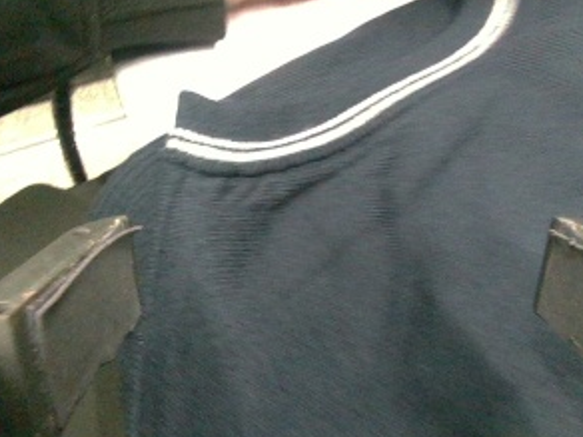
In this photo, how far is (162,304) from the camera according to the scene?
0.385 feet

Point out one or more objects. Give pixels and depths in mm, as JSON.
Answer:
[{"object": "fabric", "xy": [358, 282], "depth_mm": 121}]

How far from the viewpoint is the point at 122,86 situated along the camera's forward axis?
18.2 cm

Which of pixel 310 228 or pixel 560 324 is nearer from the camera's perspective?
pixel 560 324

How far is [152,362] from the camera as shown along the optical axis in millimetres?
110

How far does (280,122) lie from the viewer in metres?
0.152

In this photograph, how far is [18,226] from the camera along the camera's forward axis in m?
0.200

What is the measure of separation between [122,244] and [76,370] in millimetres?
27

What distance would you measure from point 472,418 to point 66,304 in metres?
0.090

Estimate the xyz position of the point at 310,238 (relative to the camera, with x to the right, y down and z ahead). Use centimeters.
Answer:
(0.6, 0.6, 13.0)

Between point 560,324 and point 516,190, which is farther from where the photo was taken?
point 516,190

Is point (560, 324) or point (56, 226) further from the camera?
point (56, 226)

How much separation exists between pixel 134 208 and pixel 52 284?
6.6 cm

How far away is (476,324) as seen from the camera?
11.4 cm

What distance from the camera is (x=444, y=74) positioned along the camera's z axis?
0.556 ft

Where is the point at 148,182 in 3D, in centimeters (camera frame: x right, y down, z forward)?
(-4.4, -1.1, 13.6)

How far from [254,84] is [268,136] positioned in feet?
0.118

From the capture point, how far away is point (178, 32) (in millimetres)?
185
